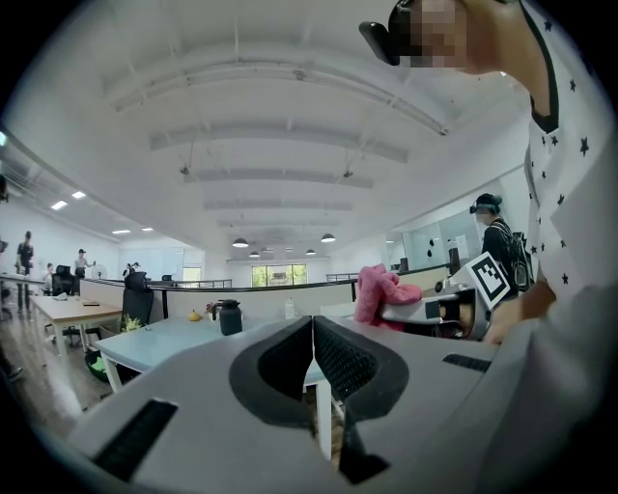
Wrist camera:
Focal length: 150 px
**Of the two, the surface at (416, 263) and the surface at (379, 147), which one is farther back?**
The surface at (416, 263)

**Can you tell how far the surface at (424, 185) is from the camera? Don't use digits.**
Two hundred seventy-three centimetres

**Which one's further back, the surface at (376, 184) or the surface at (275, 330)?**
The surface at (376, 184)

